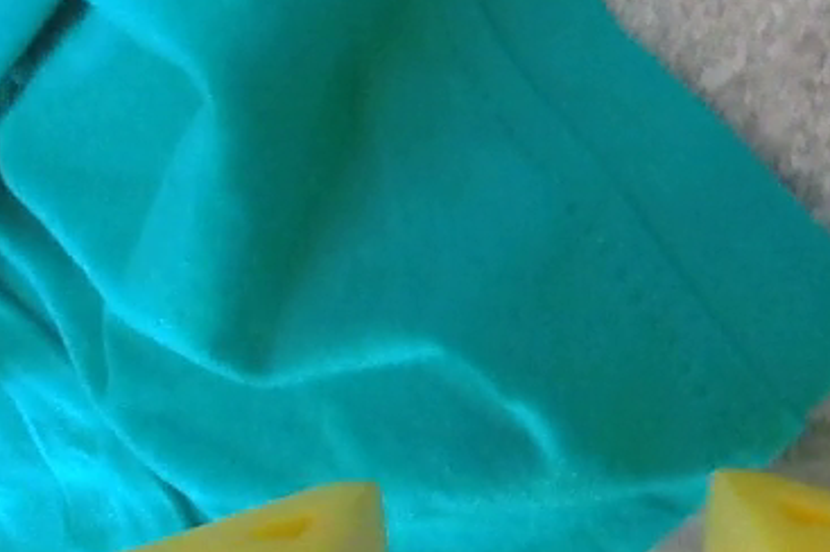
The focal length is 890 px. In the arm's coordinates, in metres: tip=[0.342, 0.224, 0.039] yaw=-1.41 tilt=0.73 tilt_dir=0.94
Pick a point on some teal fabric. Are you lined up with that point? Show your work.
Teal fabric: pixel (249, 170)
Spot straight below the gripper: (595, 492)
Error right in the picture ~ -0.029 m
Error up in the picture ~ 0.038 m
Picture right, in the arm's axes = (cos(yaw), sin(yaw)) = (cos(-1.41), sin(-1.41)) = (0.160, -0.987)
Picture up, in the arm's axes = (-sin(yaw), cos(yaw)) = (0.987, 0.160)
Move = error right * picture right + error up * picture up = -0.029 * (0.160, -0.987) + 0.038 * (0.987, 0.160) = (0.033, 0.035) m
Goal = tip + move = (0.342, 0.224) + (0.033, 0.035) = (0.375, 0.259) m
Distance to move = sqrt(0.033**2 + 0.035**2) = 0.048 m
Lined up (within 0.02 m)? 0.048 >= 0.02, so no
